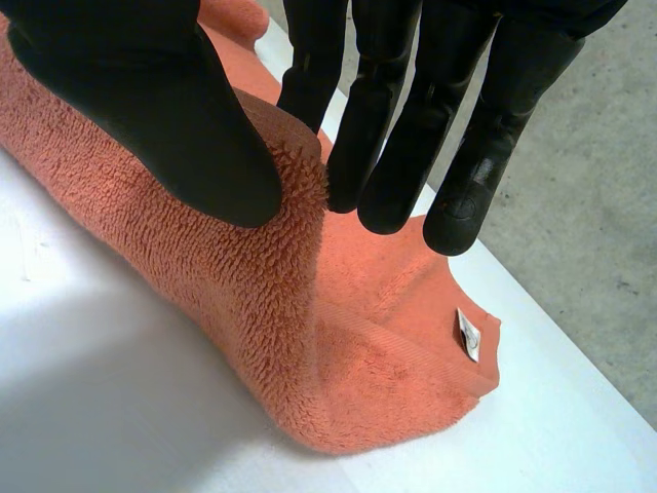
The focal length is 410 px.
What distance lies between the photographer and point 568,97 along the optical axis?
572 mm

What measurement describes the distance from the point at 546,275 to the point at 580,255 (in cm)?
5.5

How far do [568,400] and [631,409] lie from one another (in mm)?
222

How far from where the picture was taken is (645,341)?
1.857ft

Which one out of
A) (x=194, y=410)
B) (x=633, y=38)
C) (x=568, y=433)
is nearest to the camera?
(x=194, y=410)

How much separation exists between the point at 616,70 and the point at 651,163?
134 mm

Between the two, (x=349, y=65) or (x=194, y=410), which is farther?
(x=349, y=65)

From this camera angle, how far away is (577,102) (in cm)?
56.7

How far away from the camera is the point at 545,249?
2.016ft

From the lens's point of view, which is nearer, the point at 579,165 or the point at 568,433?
the point at 568,433

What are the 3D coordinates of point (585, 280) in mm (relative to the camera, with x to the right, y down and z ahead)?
(386, 56, 593)

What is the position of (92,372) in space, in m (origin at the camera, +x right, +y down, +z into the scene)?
(-0.099, 0.055, 0.171)

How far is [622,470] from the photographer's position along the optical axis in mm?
411

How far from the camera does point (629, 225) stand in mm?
556

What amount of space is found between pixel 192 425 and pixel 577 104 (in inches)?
24.94

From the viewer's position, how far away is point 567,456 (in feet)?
1.18

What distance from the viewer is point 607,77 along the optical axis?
1.793ft
